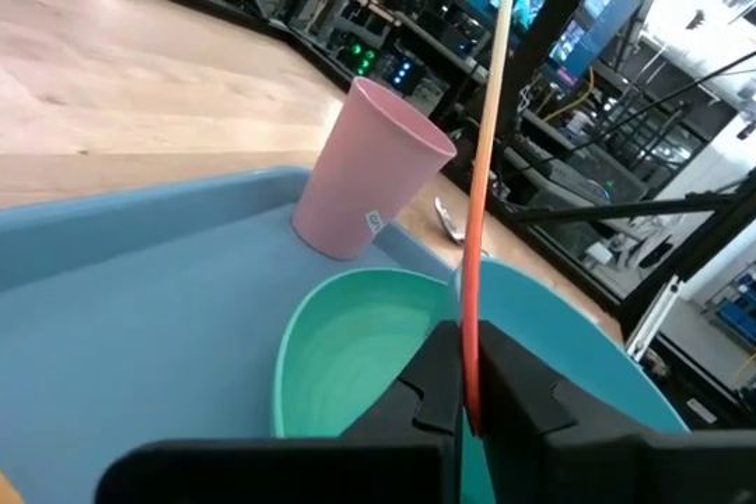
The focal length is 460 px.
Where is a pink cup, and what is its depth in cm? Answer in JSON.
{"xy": [388, 151], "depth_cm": 26.6}
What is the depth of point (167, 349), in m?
0.18
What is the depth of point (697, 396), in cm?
66.1
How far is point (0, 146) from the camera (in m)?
0.21
